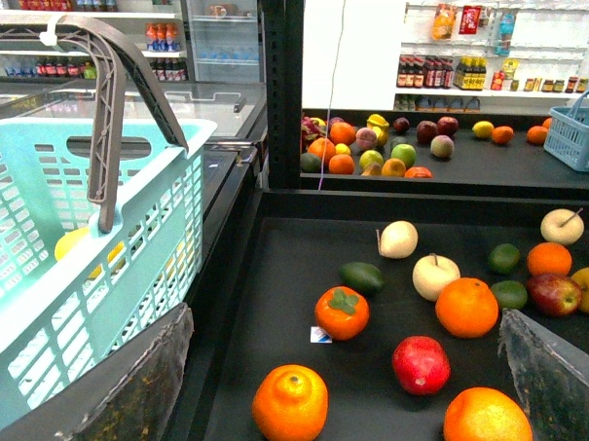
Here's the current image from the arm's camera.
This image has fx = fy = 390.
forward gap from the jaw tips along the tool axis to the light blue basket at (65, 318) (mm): 101
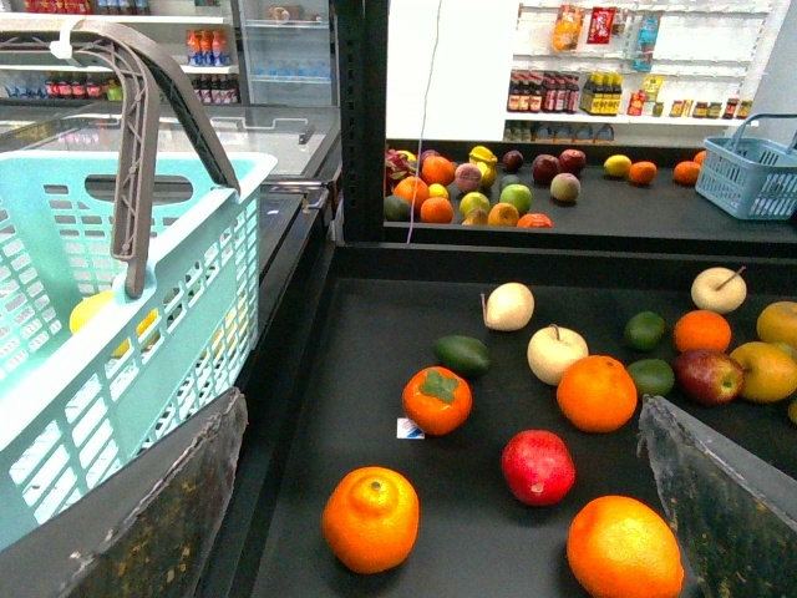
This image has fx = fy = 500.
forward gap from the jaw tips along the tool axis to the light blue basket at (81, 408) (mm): 100
